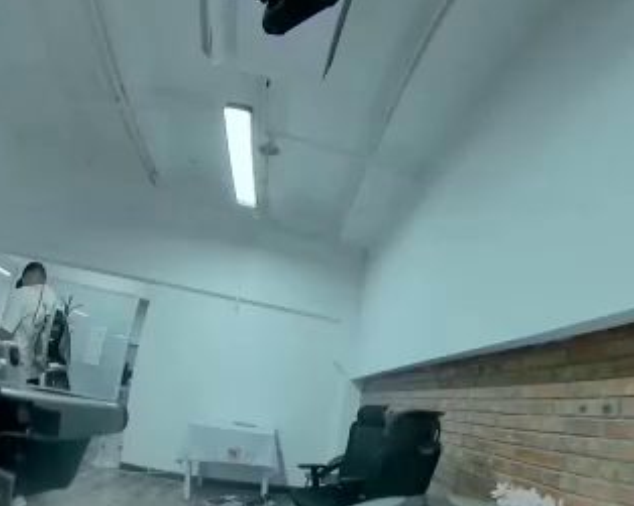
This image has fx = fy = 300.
Q: The spot at pixel (176, 392) and the spot at pixel (166, 299): which one is nearer to the camera?
A: spot at pixel (176, 392)
Q: The spot at pixel (247, 468) and the spot at pixel (412, 253): which one is nearer to the camera?
A: spot at pixel (412, 253)
Q: The spot at pixel (322, 186) and the spot at pixel (382, 132): which one is nearer to the camera?
A: spot at pixel (382, 132)
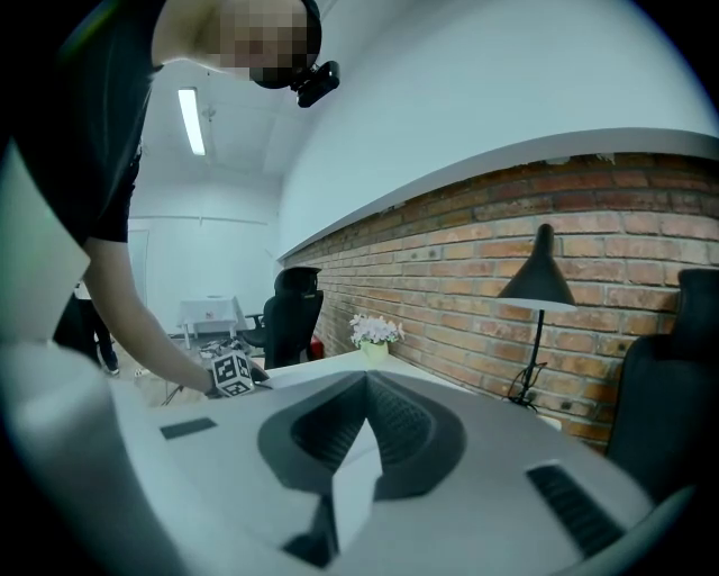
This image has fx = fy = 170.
Q: The spot at pixel (230, 389) and the spot at pixel (440, 303): which one is nearer to the camera?
A: spot at pixel (230, 389)
Q: The spot at pixel (311, 324) and the spot at pixel (430, 288): which one is nearer to the camera?
A: spot at pixel (430, 288)
Q: The spot at pixel (224, 179) and the spot at pixel (347, 183): which one is nearer to the camera?
A: spot at pixel (347, 183)
